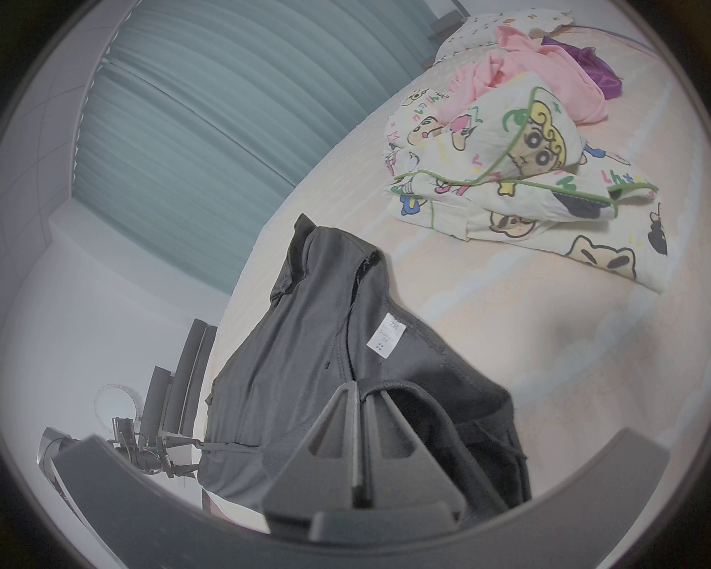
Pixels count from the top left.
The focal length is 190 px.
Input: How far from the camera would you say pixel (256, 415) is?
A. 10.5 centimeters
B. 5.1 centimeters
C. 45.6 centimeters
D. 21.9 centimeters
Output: D
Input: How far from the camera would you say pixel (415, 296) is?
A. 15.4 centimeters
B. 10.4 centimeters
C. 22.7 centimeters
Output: A
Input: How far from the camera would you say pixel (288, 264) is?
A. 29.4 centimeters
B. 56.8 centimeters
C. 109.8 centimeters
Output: A
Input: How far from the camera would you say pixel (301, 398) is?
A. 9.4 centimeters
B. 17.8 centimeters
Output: B
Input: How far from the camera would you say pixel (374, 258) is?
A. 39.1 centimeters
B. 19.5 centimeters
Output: B
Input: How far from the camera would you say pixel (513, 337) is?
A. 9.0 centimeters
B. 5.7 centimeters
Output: A
